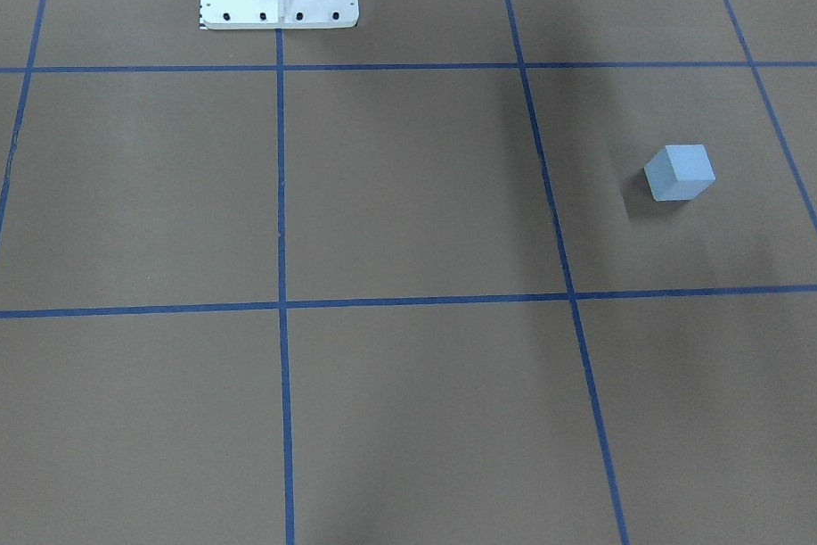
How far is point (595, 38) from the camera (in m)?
1.06
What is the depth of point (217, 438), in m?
0.76
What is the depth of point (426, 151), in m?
0.95
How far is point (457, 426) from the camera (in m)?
0.78
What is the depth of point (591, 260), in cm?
88.4
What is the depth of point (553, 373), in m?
0.81
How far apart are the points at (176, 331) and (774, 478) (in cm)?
78.1
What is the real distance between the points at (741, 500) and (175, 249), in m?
0.79
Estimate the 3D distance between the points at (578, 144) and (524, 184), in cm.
12.3
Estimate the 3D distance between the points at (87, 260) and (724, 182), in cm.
95.4
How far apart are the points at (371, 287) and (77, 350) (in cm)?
39.3
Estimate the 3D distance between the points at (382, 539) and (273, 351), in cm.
25.9
